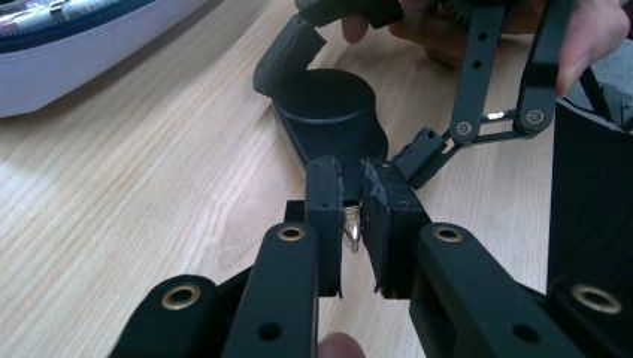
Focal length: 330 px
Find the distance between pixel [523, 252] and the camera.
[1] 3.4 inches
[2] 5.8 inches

[2]

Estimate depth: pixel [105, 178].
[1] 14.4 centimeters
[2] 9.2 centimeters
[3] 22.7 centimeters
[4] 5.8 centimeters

[1]

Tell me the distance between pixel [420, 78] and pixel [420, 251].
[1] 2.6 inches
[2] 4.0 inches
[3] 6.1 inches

[3]

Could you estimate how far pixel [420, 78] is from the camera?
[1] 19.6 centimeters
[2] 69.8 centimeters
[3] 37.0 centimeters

[1]

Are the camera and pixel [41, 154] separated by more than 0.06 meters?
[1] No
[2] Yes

[2]

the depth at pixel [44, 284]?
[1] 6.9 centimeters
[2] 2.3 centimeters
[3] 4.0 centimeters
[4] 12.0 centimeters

[4]

